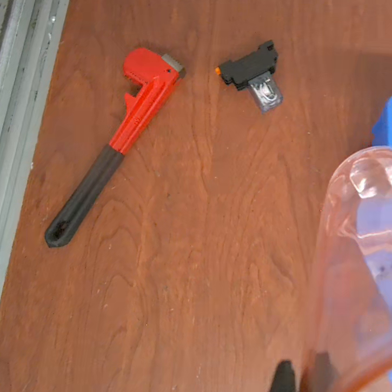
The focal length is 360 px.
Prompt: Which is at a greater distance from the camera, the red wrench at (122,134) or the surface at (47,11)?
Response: the surface at (47,11)

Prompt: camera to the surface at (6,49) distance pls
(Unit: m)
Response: approx. 0.517 metres

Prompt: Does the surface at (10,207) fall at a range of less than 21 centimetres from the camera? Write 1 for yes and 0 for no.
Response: 0

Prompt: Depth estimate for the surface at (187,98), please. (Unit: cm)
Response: approx. 45.0 centimetres

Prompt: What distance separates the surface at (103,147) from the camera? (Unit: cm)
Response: approx. 43.8 centimetres

